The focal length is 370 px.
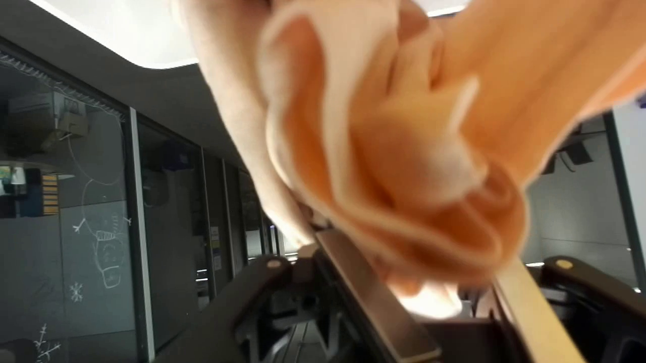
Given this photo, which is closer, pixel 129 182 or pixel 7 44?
pixel 7 44

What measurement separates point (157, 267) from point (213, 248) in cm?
97.4

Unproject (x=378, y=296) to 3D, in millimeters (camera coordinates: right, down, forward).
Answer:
(13, 29, 94)

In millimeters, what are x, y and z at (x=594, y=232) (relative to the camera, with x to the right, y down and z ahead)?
(2705, 494, 3719)

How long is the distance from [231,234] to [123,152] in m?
1.995

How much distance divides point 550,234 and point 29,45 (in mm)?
4967

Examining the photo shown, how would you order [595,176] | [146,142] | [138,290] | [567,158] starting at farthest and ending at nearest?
[567,158] → [595,176] → [146,142] → [138,290]

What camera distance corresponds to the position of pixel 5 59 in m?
2.226

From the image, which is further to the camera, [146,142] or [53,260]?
[146,142]

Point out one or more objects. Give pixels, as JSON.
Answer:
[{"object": "garment", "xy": [394, 126]}]

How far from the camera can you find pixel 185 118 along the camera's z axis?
3579mm

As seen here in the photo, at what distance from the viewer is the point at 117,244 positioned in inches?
115.50

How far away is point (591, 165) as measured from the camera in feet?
13.121

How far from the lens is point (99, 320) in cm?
267.3

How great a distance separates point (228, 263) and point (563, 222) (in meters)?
3.917

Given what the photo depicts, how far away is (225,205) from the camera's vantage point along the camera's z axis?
15.690ft

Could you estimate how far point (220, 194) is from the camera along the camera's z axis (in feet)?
15.393

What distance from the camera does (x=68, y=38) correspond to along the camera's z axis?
2.206 meters
